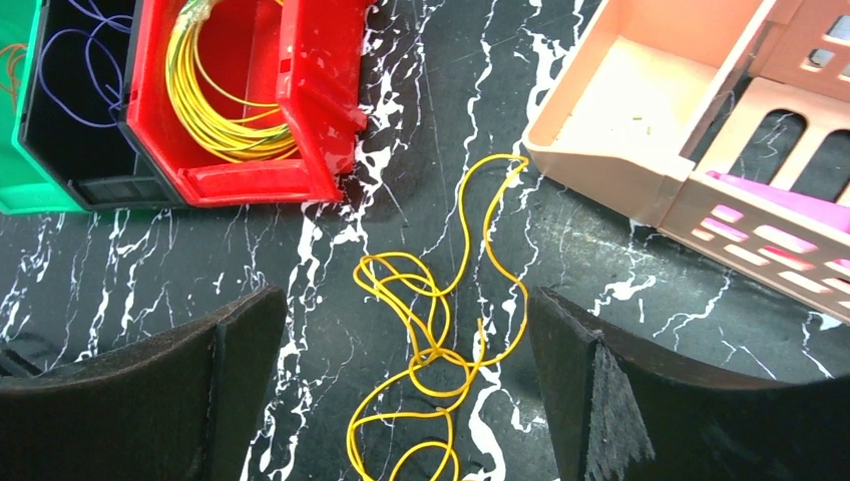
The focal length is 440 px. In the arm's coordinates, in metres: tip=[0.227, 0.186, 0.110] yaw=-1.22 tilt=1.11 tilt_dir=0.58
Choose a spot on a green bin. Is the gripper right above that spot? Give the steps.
Green bin: at (33, 194)
Where the gripper would land: (485, 307)
Error right in the image ≈ -0.370 m
Error up in the image ≈ 0.099 m
Image right, in the arm's axes = (cos(yaw), sin(yaw)) = (cos(-1.22), sin(-1.22)) = (0.344, -0.939)
Image up, in the arm's axes = (-sin(yaw), cos(yaw)) = (0.939, 0.344)
Move = error right × image right + error up × image up = -0.370 × (0.344, -0.939) + 0.099 × (0.939, 0.344) = (-0.034, 0.381) m
Target = tip + move = (0.227, 0.186) + (-0.034, 0.381) = (0.193, 0.567) m
Length of the move = √((-0.034)² + 0.381²) = 0.383 m
Lined up (within 0.02 m)? 0.383 ≥ 0.02, so no
